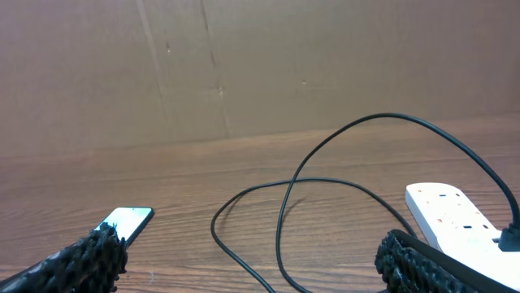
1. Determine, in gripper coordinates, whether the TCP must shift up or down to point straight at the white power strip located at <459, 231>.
Down
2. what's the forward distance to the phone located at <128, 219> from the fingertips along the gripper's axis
25.3cm
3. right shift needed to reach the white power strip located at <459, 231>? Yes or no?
Yes
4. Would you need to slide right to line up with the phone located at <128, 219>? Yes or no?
No
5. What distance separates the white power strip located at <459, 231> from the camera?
27.5cm
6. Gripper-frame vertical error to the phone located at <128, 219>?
20.5cm down
